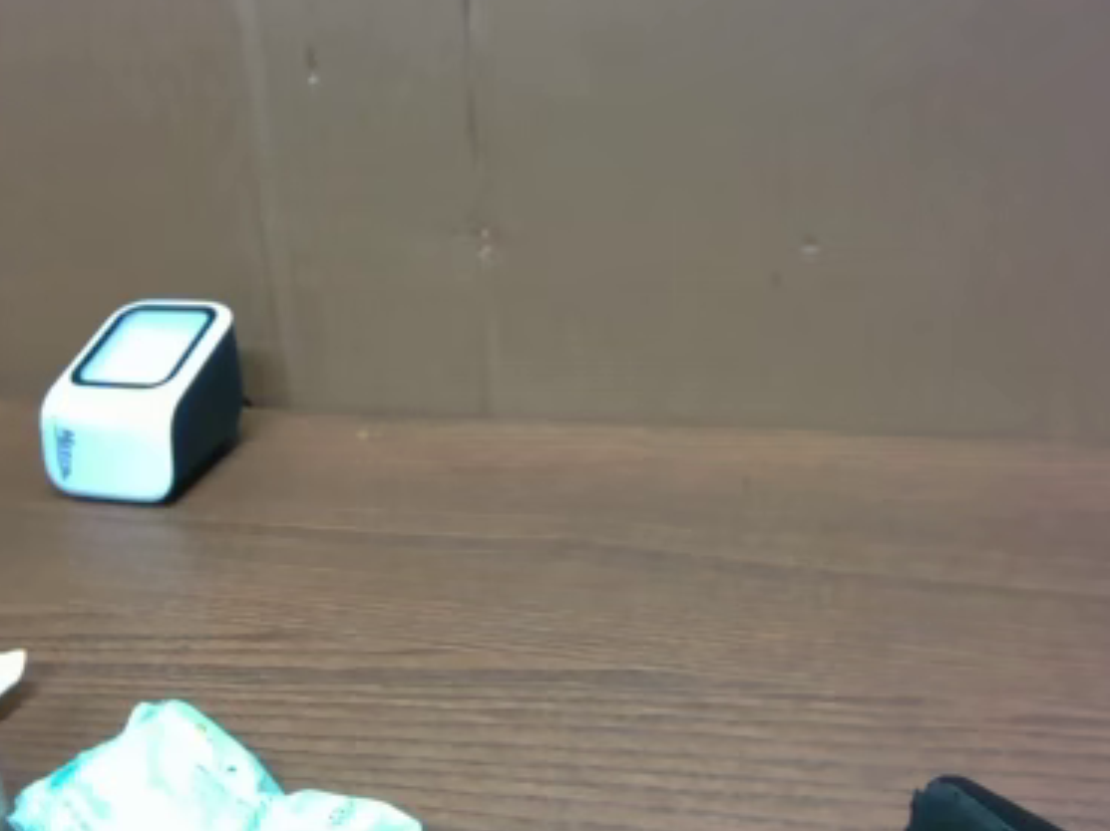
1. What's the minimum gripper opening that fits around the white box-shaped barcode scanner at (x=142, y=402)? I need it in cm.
11.7 centimeters
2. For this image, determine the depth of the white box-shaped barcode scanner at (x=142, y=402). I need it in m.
0.556 meters
